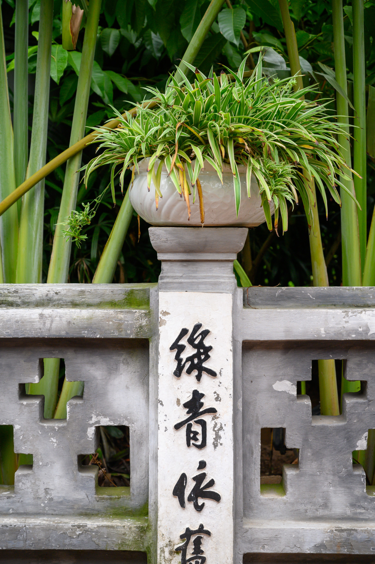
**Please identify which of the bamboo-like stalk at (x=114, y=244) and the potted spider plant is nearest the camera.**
potted spider plant

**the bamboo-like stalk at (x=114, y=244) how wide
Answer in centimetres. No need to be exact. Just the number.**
6

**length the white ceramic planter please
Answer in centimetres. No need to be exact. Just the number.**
38

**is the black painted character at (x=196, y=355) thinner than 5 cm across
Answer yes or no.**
no

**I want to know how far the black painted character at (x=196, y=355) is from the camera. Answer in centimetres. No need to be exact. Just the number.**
161

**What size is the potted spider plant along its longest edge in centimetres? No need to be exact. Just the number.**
66

